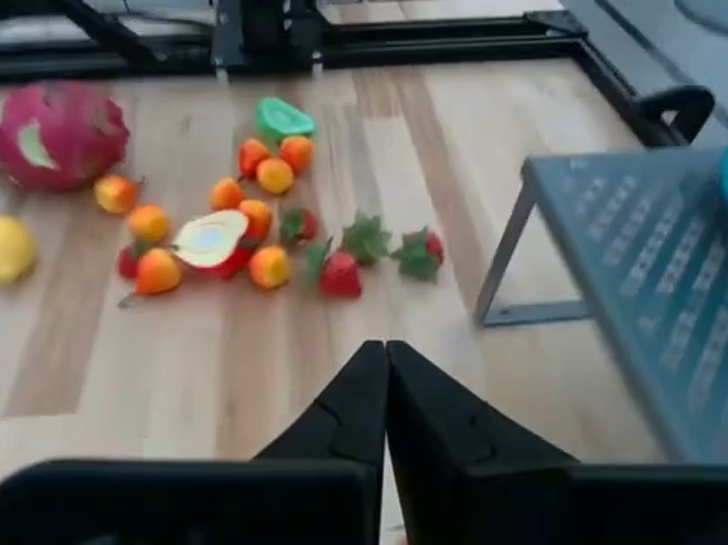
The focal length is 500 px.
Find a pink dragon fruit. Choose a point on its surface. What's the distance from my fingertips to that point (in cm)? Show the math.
Where the fingertips would meet: at (386, 359), depth ≈ 10.9 cm
Pink dragon fruit: at (57, 136), depth ≈ 37.9 cm
Forward = object depth - fingertip depth = 37.9 - 10.9 = 27.0 cm
Right of the fingertips ≈ -22.8 cm
Down from the fingertips ≈ -12.6 cm
Total distance = sqrt(forward^2 + right^2 + down^2) = sqrt(27.0^2 + (-22.8)^2 + (-12.6)^2) = 37.5 cm
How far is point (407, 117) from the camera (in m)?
0.514
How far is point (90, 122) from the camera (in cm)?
38.9
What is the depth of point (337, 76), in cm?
56.5
